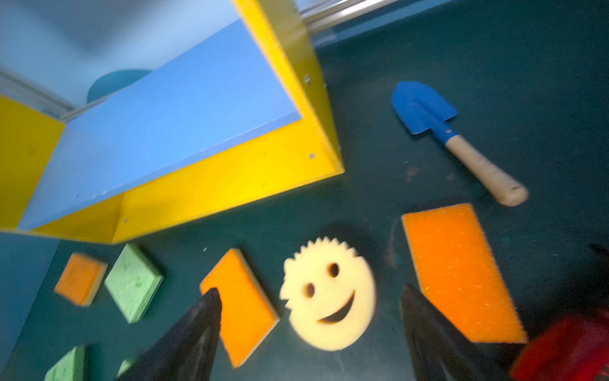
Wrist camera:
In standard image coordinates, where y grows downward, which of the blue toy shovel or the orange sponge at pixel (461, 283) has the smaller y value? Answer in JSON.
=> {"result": "the blue toy shovel"}
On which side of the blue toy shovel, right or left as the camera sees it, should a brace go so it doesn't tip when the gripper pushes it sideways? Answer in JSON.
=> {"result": "right"}
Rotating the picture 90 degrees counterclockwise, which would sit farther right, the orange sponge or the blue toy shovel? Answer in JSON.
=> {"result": "the orange sponge"}
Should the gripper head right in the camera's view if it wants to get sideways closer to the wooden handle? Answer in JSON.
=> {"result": "yes"}
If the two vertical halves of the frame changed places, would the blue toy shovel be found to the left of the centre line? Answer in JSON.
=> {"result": "yes"}
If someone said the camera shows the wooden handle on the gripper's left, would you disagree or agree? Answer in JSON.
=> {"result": "disagree"}
